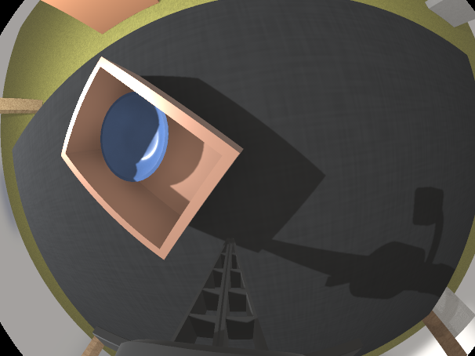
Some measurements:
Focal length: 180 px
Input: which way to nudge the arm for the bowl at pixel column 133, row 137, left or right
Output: Looks like left.
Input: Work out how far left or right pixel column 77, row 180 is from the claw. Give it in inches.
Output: For pixel column 77, row 180: 8.2 inches left.
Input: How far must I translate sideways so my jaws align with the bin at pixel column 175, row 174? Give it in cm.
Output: Just about 5.1 centimetres left.
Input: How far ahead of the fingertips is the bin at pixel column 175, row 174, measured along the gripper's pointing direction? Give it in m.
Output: Roughly 0.019 metres.
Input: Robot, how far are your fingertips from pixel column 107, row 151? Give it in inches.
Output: Around 5.7 inches, I'd say.
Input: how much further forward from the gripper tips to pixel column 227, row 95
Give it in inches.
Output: 0.8 inches along the approach axis.
